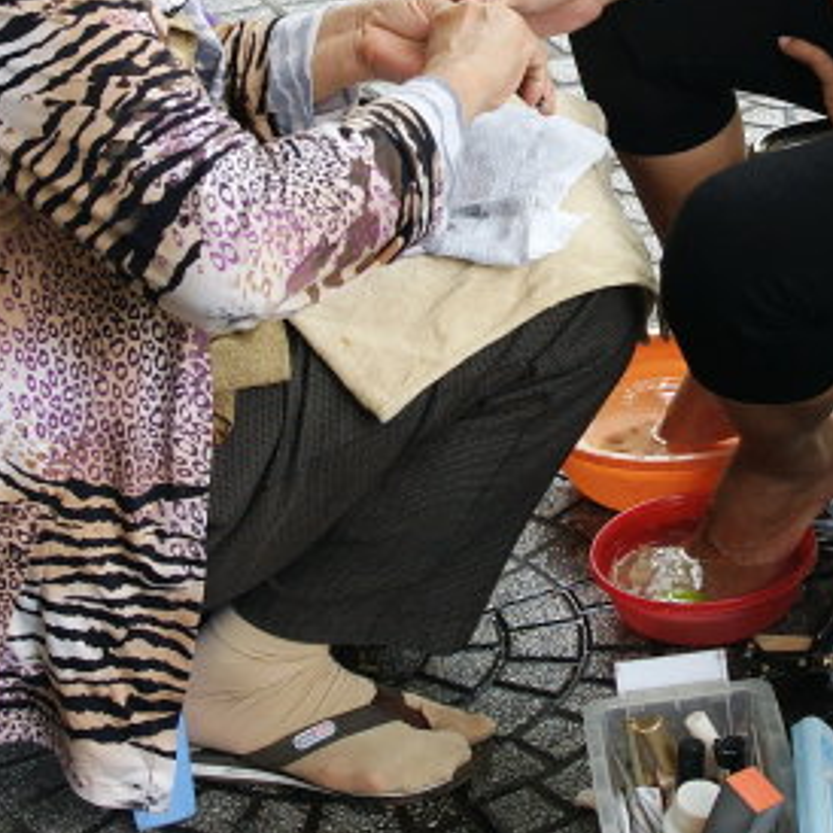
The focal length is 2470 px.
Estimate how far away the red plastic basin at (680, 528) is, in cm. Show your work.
Edges: (587, 572), (812, 572)
Actual size ≈ 25.8 cm
Size in the image = 812 − 587 = 225 px
Distance from the camera = focal length × actual size / size in the image = 2470 × 25.8 / 225 = 283.2 cm
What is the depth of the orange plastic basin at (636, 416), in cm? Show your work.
Edges: (674, 343), (577, 494)
Actual size ≈ 22.6 cm
Size in the image = √((674 − 577)² + (494 − 343)²) = 179 px
Distance from the camera = focal length × actual size / size in the image = 2470 × 22.6 / 179 = 311.9 cm
